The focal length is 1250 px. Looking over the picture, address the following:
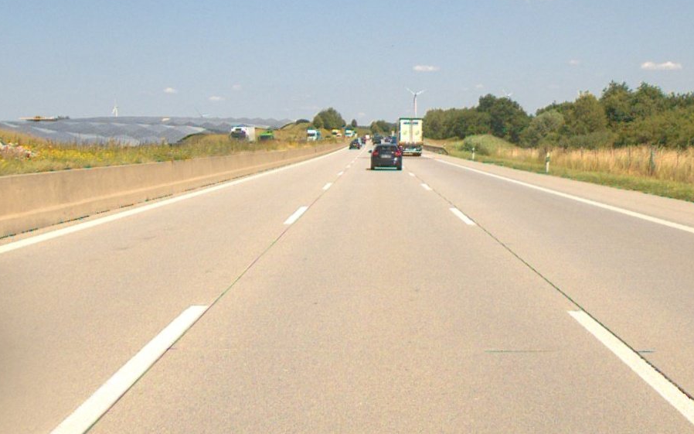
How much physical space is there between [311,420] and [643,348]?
3.43m

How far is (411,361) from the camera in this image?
8.87 meters

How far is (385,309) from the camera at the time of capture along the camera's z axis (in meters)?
11.6

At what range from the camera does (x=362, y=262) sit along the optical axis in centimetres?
1622

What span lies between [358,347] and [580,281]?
16.9ft

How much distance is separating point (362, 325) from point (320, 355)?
1488 mm

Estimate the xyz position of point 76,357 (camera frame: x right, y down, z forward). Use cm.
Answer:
(-193, 95, 910)

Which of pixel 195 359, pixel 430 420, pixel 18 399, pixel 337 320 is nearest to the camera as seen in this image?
pixel 430 420

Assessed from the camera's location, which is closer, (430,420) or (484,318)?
(430,420)

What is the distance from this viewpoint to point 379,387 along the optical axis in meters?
7.92

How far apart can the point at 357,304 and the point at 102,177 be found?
54.1ft

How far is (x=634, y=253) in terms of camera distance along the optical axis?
1760cm

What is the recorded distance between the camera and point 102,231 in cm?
2138

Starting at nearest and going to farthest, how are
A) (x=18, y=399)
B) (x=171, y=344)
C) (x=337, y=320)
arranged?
1. (x=18, y=399)
2. (x=171, y=344)
3. (x=337, y=320)

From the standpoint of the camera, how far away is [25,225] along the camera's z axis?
21008mm

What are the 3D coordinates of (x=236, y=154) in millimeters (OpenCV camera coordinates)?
(-5019, -2741, 57341)

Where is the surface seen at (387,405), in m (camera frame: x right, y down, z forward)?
(0.24, 1.07, 7.52)

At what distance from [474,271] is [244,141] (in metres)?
49.9

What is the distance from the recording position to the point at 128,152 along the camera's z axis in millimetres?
35084

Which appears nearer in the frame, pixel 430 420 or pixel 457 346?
pixel 430 420

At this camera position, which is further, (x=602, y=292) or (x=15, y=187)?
(x=15, y=187)

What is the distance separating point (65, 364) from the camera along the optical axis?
8.79 metres

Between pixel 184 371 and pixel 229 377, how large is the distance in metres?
0.36
